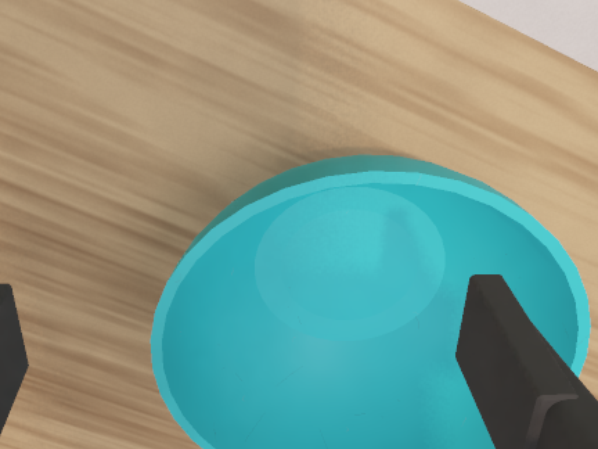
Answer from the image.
> Is it the spot at pixel (565, 315) or the spot at pixel (46, 363) that's closer to the camera?
the spot at pixel (565, 315)
> From where this photo was taken, how far away is the bowl at (352, 324)?
8.7 inches
> Report the depth value at the spot at pixel (118, 169).
7.5 inches
> For the spot at pixel (83, 168) and the spot at pixel (370, 164), which is farther from the camera?
the spot at pixel (83, 168)
> Check whether the distance from the camera to the spot at pixel (197, 190) is below 10 inches. Answer yes or no.
yes
